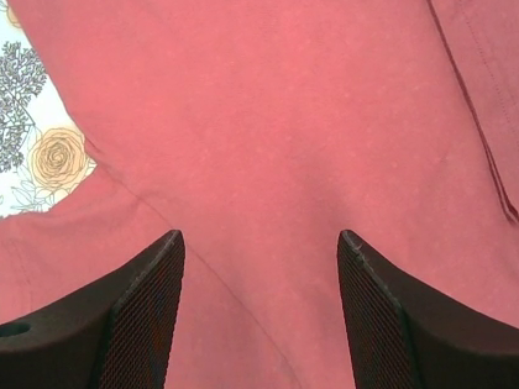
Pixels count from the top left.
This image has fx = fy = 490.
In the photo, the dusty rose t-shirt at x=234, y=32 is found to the left of the gripper.
